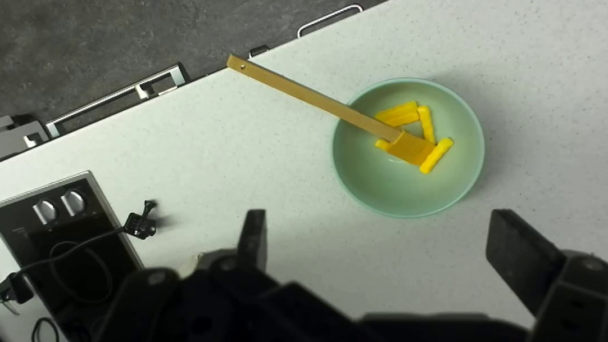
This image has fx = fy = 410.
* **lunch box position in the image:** Lunch box not visible.
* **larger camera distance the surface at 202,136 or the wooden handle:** surface at 202,136
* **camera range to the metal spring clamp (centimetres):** Not in frame.
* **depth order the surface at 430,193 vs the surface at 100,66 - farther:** surface at 100,66
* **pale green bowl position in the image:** 384,190
